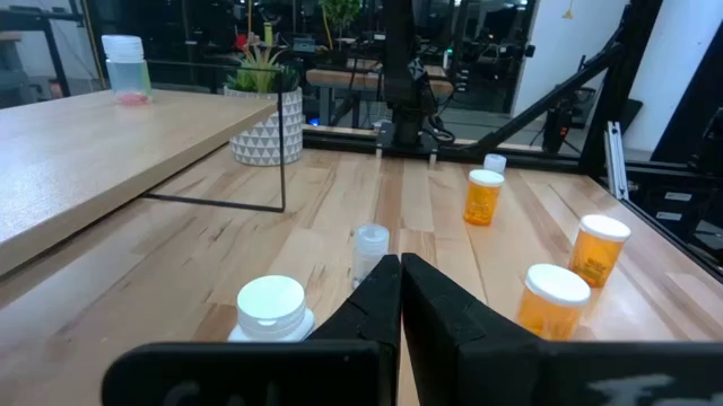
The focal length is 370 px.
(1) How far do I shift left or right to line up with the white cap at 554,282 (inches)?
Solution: Right: 5.2 inches.
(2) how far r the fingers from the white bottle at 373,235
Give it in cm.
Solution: About 22.8 centimetres.
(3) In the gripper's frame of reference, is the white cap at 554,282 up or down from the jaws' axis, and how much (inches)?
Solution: Down: 3.6 inches.
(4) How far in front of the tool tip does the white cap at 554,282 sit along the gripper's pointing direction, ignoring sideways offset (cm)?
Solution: About 14.2 centimetres.
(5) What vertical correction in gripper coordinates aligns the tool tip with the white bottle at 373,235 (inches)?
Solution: Down: 3.3 inches.
